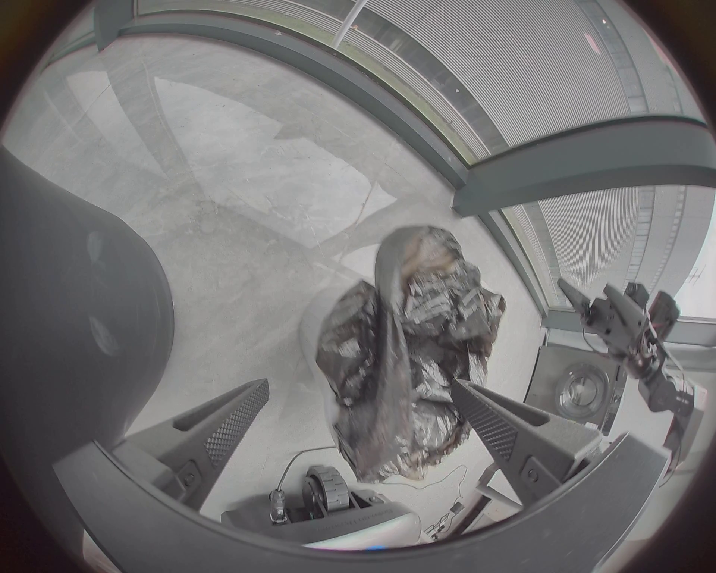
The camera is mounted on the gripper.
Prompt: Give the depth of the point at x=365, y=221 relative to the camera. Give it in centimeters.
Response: It's about 40.9 cm away.

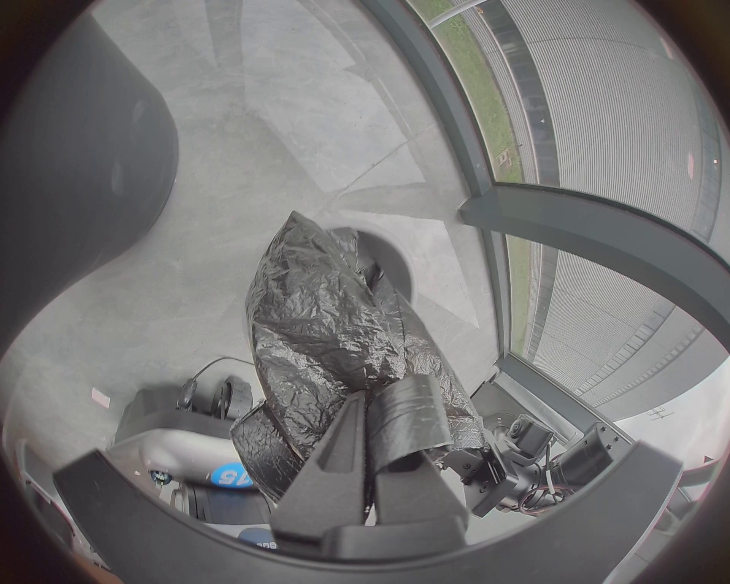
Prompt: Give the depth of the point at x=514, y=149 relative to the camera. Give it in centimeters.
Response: It's about 38.9 cm away.

